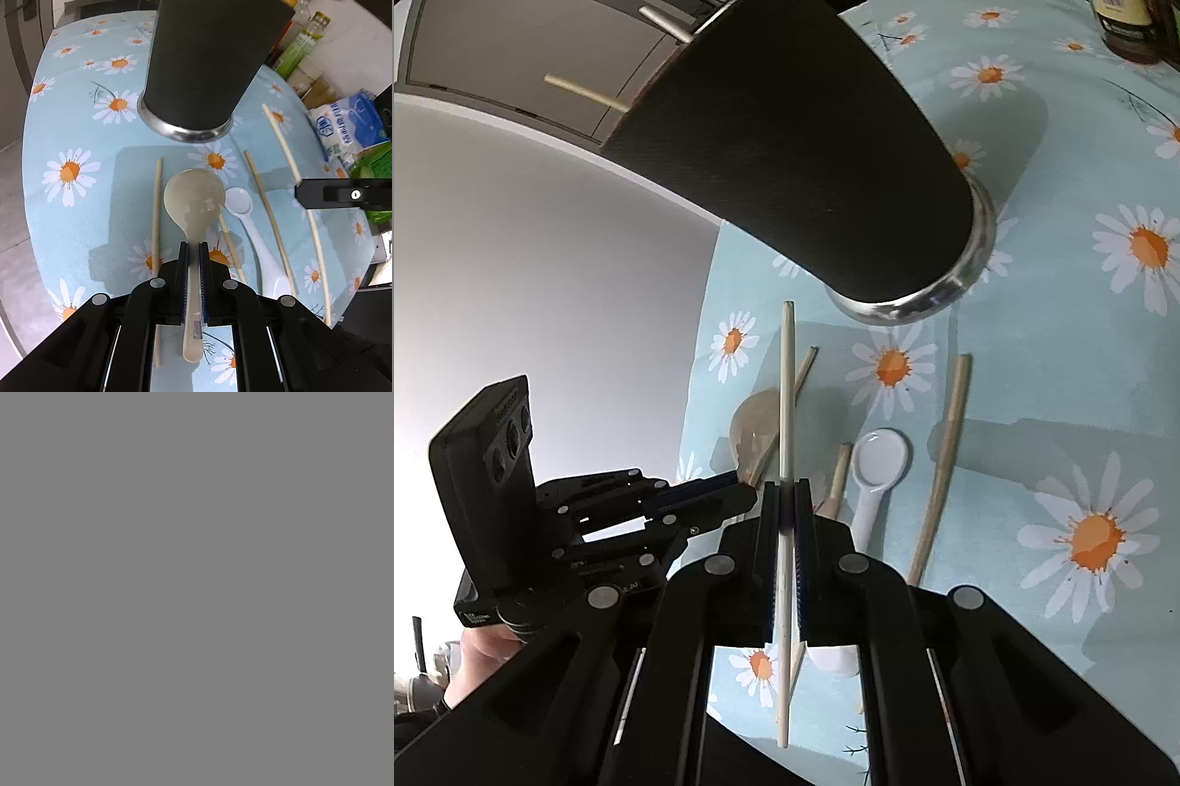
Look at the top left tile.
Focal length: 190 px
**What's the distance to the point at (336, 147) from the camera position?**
25.6 centimetres

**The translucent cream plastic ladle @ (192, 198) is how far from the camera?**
12.4 centimetres

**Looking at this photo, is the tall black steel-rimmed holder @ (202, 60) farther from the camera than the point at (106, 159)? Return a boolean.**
false

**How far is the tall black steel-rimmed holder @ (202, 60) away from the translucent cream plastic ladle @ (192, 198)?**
10.4 centimetres

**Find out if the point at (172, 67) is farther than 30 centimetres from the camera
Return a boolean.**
false

